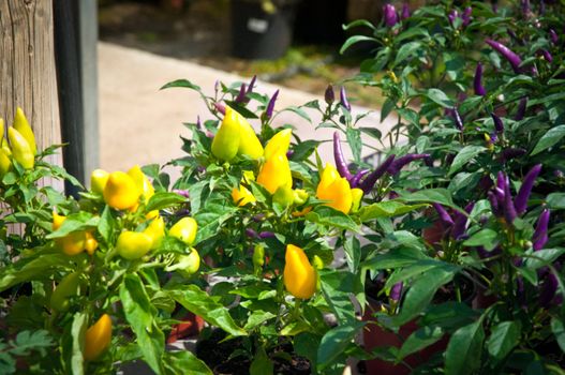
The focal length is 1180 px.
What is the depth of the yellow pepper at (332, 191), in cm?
80.8
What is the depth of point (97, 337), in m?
0.774
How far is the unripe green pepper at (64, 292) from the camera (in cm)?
78.1
